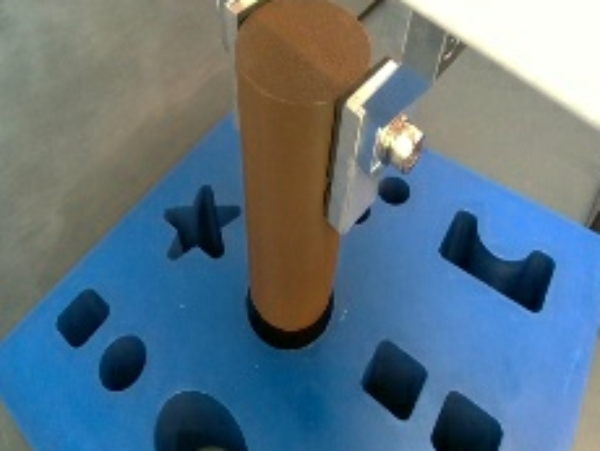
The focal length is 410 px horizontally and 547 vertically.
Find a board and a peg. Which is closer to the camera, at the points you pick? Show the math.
Board: at (562, 361), depth ≈ 17.8 cm
Peg: at (301, 165), depth ≈ 12.5 cm
Compare the depths: 12.5 < 17.8
Answer: peg
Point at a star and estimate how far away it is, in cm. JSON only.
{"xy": [199, 222], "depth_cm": 25.4}
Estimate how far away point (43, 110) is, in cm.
27.7
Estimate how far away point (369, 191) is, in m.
0.134
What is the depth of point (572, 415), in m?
0.166
